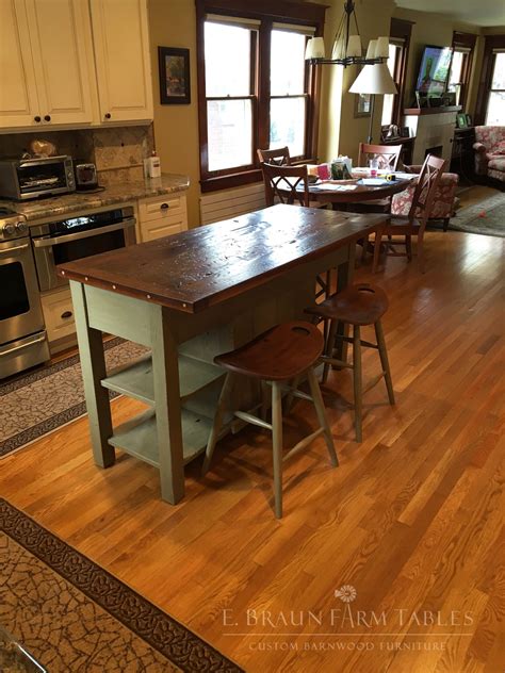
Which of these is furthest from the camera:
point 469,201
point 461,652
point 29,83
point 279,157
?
point 469,201

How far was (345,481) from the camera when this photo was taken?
2.30 meters

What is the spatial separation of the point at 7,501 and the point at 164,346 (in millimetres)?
986

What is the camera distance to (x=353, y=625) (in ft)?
5.49

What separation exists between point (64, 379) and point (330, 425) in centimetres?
156

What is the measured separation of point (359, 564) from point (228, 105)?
14.2ft

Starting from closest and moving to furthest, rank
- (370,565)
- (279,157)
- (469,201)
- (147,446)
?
(370,565)
(147,446)
(279,157)
(469,201)

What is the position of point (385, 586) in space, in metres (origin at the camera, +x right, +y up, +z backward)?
(0.44, -0.84, -1.81)

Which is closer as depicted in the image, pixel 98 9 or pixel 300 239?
pixel 300 239

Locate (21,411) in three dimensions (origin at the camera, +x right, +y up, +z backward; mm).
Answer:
(-1201, -391, -2807)

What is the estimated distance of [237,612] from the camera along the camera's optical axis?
171 cm

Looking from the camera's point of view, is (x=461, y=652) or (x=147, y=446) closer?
(x=461, y=652)

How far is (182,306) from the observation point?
1705mm

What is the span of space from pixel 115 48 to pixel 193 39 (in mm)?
1060

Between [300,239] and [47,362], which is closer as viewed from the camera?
[300,239]

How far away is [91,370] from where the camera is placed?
219 cm

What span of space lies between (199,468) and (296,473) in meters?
0.43

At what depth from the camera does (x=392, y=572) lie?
1.86m

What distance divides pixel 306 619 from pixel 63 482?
117 cm

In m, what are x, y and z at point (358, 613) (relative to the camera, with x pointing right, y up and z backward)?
(0.34, -0.88, -1.71)

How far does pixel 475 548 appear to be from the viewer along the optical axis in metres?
1.96

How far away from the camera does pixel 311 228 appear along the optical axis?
2.61 m

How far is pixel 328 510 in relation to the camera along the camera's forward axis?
2139 millimetres
